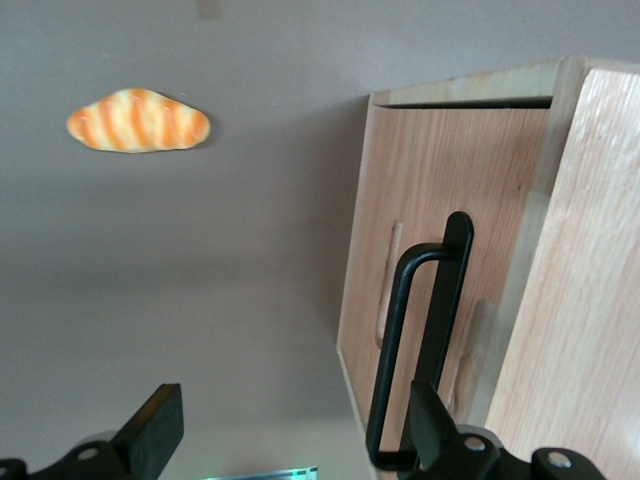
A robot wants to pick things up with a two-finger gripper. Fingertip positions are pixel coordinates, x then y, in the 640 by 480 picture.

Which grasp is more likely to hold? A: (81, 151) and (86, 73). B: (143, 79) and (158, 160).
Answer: B

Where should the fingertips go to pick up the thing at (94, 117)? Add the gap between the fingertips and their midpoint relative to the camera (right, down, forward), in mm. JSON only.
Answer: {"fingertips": [[135, 79], [151, 161]], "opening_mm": 83, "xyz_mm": [-191, -133, 411]}

